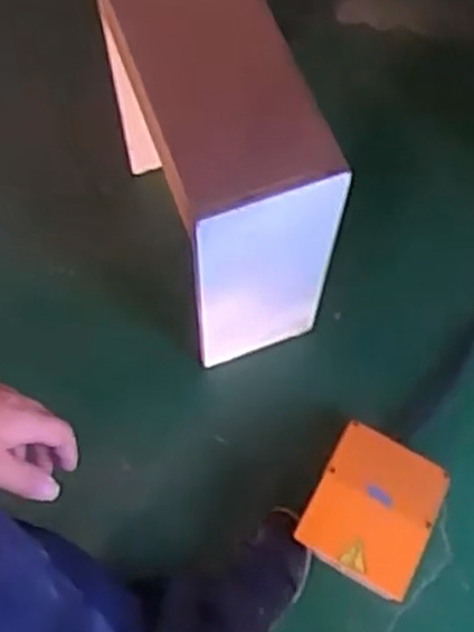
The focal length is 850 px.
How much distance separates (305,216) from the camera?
106.9 cm

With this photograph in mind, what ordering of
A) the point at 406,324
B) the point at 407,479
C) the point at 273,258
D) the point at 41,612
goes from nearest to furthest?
1. the point at 41,612
2. the point at 273,258
3. the point at 407,479
4. the point at 406,324

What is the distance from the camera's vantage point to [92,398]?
4.948ft

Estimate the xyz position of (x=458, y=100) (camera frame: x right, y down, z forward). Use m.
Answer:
(0.443, -0.431, 1.638)

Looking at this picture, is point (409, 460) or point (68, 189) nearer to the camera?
point (409, 460)

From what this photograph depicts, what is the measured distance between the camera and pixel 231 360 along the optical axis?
5.036 feet

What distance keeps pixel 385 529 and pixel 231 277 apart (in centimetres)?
43.7

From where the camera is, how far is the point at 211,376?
154.2 centimetres

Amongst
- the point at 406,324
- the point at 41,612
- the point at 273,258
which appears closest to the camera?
the point at 41,612

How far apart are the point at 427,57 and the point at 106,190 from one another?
69.8cm

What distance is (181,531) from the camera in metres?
1.36

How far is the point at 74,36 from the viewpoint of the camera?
1.71 metres

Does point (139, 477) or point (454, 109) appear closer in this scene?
point (139, 477)

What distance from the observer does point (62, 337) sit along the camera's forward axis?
156.8 centimetres

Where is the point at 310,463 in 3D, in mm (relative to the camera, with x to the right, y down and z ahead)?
(121, 237, 1424)

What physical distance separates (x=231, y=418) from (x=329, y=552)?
308mm

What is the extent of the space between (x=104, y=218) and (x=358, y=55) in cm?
61.4

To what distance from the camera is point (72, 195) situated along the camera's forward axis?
169.5 centimetres

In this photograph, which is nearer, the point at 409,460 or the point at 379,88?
the point at 409,460

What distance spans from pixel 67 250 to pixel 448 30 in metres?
0.96

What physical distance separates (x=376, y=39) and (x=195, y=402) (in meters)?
0.82

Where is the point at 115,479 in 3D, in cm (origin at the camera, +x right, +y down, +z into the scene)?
(-19.0, 25.4, 139.9)

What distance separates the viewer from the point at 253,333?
144.6 centimetres
